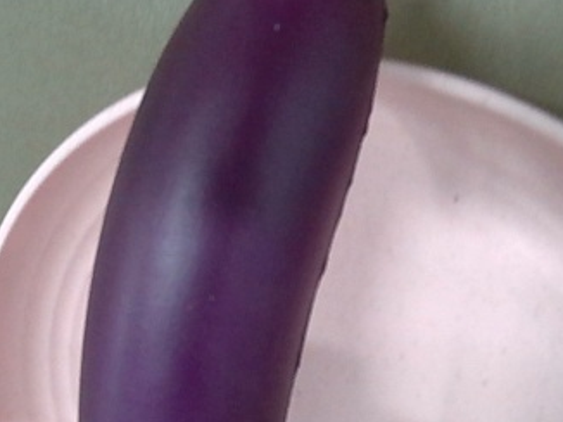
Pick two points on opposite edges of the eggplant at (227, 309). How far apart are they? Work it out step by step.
Physical size ≈ 3.4 cm
Opposite edges: (93, 278), (304, 327)
Size in the image = √((304 - 93)² + (327 - 278)²) = 217 px
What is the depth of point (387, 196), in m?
0.15
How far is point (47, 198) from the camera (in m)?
0.17
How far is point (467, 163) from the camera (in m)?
0.14
